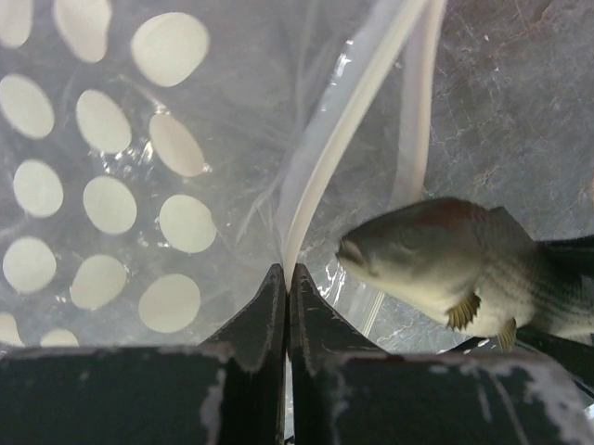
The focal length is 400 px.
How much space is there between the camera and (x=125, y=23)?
244 mm

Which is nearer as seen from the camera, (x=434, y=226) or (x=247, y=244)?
(x=434, y=226)

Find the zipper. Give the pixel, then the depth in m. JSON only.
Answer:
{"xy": [341, 120], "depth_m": 0.283}

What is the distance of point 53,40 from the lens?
0.239 m

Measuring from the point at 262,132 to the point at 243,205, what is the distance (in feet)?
0.170

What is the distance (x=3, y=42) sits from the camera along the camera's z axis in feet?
0.764

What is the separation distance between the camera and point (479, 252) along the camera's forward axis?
0.170 metres

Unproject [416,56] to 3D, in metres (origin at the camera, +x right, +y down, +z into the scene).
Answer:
(0.085, -0.119, 0.286)

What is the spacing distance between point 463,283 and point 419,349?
6.86 inches

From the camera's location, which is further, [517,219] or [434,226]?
[517,219]

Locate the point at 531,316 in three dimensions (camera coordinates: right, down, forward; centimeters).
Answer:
(10.7, 4.3, 18.2)

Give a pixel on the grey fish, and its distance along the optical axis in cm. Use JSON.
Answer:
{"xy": [451, 270], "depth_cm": 16.6}

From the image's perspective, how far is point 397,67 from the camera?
28.6cm

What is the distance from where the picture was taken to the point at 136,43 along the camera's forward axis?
24.8cm

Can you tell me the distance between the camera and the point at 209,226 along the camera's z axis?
27.7 centimetres

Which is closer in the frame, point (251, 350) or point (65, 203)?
point (251, 350)

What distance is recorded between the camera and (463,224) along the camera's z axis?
17.2cm

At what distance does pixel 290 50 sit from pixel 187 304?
18.8 centimetres

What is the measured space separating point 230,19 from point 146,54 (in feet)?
0.191

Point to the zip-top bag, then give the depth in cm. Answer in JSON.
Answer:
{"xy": [60, 185], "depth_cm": 25.3}
